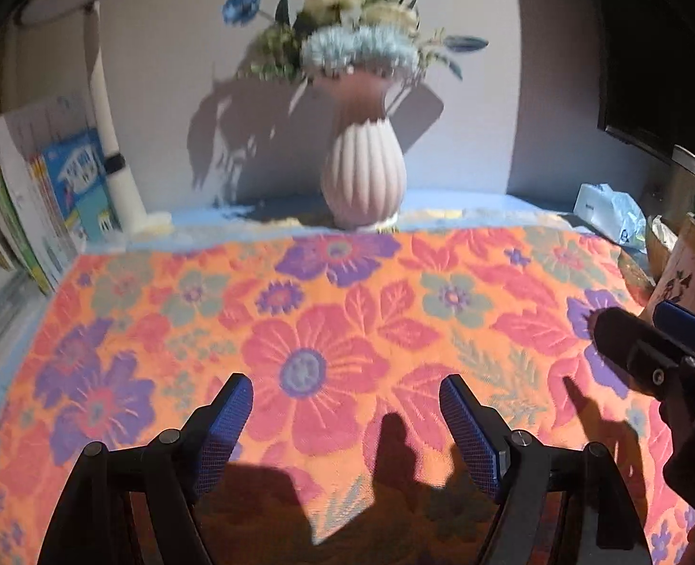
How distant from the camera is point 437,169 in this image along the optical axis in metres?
0.401

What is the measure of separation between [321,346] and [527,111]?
0.447 meters

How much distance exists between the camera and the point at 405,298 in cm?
22.1

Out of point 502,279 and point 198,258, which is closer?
point 502,279

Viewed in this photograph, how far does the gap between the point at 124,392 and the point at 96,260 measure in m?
0.229

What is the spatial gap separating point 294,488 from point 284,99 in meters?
0.422

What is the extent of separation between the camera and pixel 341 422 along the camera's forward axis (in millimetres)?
144

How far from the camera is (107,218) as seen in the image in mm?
375

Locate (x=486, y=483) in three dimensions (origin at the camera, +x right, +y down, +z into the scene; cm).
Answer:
(4.0, 5.6, 6.2)

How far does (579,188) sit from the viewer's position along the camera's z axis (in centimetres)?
39.4

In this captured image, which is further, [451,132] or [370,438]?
[451,132]

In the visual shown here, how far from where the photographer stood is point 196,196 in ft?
1.380

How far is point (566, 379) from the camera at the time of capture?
0.480 feet

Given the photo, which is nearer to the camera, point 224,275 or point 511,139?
point 224,275

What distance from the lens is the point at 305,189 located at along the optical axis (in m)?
0.425

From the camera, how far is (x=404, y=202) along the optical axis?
381 mm

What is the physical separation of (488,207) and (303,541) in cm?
41.8

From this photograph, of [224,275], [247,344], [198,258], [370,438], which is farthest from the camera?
[198,258]

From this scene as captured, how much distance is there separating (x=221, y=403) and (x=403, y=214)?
1.008 feet

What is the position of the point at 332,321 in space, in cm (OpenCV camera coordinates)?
(-1.1, 2.7, 20.4)

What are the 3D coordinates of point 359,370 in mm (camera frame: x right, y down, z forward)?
(7, 53, 171)

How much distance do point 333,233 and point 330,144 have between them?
0.308 feet

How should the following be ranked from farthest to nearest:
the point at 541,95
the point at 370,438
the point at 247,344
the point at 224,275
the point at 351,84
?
the point at 541,95, the point at 224,275, the point at 351,84, the point at 247,344, the point at 370,438
